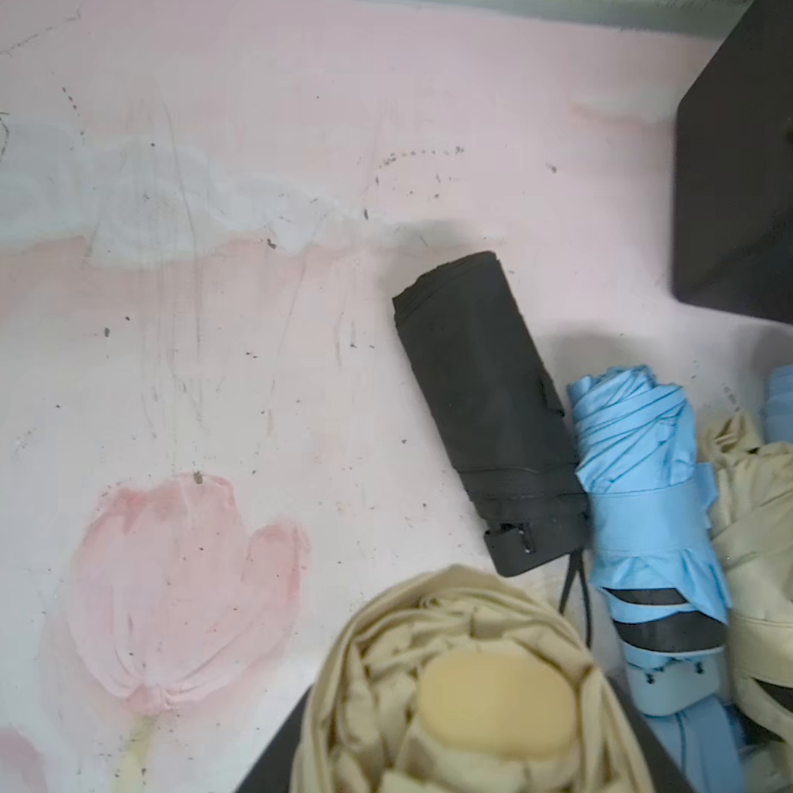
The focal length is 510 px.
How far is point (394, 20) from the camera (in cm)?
33.2
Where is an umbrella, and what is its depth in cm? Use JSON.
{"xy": [489, 390], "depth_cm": 25.8}
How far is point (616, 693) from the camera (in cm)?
8.6
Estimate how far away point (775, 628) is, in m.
0.26
